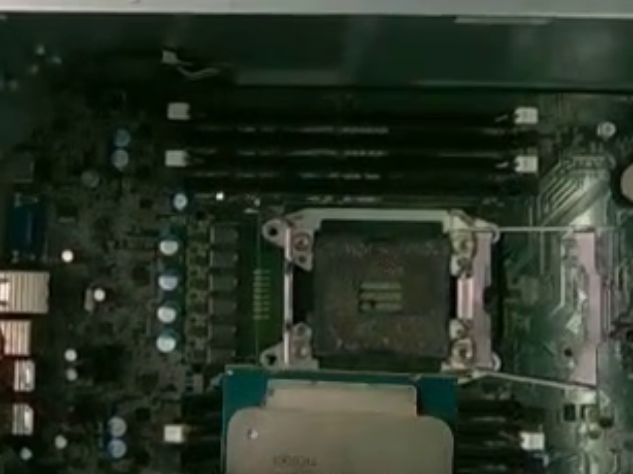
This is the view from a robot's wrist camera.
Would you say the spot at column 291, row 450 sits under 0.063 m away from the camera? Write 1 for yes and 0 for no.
0
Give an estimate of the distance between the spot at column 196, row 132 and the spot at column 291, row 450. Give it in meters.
0.217
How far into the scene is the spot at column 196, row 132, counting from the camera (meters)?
0.350
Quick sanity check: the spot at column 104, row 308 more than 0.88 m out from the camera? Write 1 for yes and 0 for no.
0
